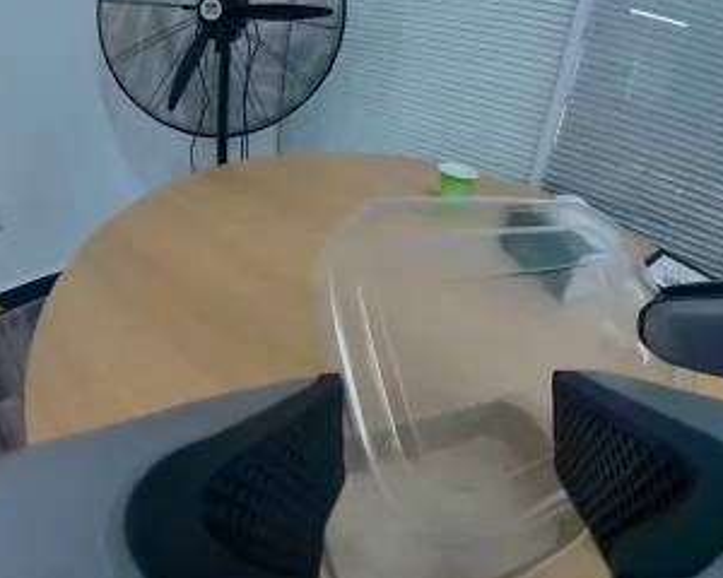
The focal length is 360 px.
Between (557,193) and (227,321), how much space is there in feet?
2.893

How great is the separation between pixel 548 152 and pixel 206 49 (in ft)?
3.525

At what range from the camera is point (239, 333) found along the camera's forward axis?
1.174 ft

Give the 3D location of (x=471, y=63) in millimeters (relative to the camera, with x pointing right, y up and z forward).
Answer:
(295, 638, 868)

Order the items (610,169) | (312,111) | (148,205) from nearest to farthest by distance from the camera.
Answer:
(148,205)
(610,169)
(312,111)

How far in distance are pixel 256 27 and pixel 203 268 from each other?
0.996m

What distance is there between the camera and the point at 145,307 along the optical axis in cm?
36.5

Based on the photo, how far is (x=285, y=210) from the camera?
56.9 cm

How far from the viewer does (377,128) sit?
1171 mm

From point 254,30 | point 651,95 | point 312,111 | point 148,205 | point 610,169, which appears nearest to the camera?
point 148,205

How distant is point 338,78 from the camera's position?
1.184 m

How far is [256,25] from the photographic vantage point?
3.250ft

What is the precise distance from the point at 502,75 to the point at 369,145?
53.3 centimetres

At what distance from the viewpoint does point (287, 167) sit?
71.8 centimetres

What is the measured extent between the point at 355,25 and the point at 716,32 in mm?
1099

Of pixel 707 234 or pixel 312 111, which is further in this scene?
pixel 312 111

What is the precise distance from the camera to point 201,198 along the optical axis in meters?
0.561

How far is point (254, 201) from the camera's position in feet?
1.897

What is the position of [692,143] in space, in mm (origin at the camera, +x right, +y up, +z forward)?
(782, 316, 592)

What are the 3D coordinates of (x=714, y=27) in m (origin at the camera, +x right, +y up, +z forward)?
(0.785, 0.564, 0.434)

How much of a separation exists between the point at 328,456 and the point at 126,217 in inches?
20.75

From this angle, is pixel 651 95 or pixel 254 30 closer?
pixel 651 95

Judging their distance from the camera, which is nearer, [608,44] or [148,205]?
[148,205]
